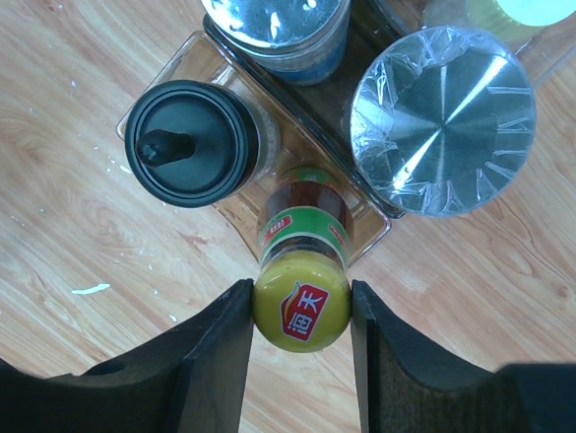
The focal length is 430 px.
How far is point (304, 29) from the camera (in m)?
0.151
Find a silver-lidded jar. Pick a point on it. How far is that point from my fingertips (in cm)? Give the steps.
Where the fingertips would meet: at (302, 290), depth ≈ 14.9 cm
Silver-lidded jar: at (443, 118), depth ≈ 15.3 cm
Forward = object depth - fingertip depth = 15.3 - 14.9 = 0.4 cm
Right of the fingertips ≈ 5.1 cm
Down from the fingertips ≈ -6.1 cm
Distance = √(forward² + right² + down²) = √(0.4² + 5.1² + (-6.1)²) = 8.0 cm
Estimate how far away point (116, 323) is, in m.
0.356
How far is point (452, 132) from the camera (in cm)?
15.4
